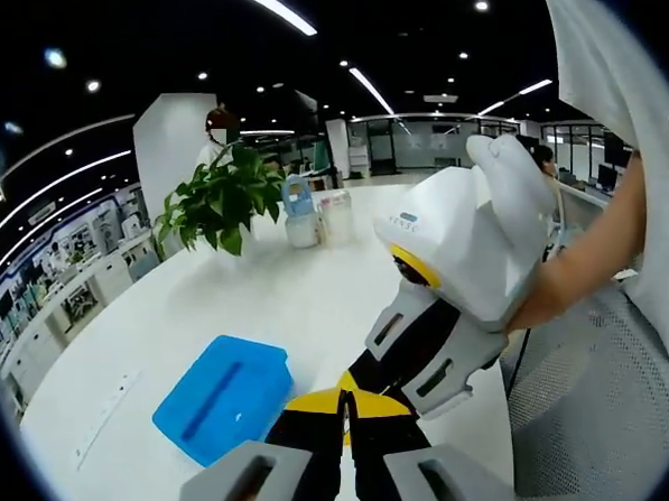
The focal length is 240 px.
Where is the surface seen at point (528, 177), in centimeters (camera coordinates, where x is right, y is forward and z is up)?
(7.0, 6.1, 2.9)

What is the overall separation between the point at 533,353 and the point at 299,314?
37.6 cm

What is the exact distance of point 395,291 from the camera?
414 mm

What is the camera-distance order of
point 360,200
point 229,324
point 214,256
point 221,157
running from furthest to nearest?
1. point 360,200
2. point 214,256
3. point 221,157
4. point 229,324

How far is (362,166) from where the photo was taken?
5606 millimetres

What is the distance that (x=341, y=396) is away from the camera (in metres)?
0.097

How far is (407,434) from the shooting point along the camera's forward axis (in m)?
0.058

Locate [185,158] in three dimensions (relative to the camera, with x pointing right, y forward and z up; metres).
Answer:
(-2.130, 2.699, 1.351)

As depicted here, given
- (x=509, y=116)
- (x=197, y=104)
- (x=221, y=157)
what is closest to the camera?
(x=221, y=157)

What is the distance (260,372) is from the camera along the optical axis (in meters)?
0.285

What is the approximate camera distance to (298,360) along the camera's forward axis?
0.997 ft

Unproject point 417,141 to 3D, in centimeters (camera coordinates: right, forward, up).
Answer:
(199.0, 511.8, 271.8)

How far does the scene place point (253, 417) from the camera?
187 millimetres

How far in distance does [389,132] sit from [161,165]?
4918 mm

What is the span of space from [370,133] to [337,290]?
19.175ft

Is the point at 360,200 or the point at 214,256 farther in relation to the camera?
the point at 360,200

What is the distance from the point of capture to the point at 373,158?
5.576m

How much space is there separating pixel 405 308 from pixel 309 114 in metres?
2.182

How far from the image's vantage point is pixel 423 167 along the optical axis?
530.9 cm

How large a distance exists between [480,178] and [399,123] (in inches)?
239.56

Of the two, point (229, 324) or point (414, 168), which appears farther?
point (414, 168)

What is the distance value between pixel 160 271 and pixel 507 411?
108.0 centimetres

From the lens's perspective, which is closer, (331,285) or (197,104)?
(331,285)
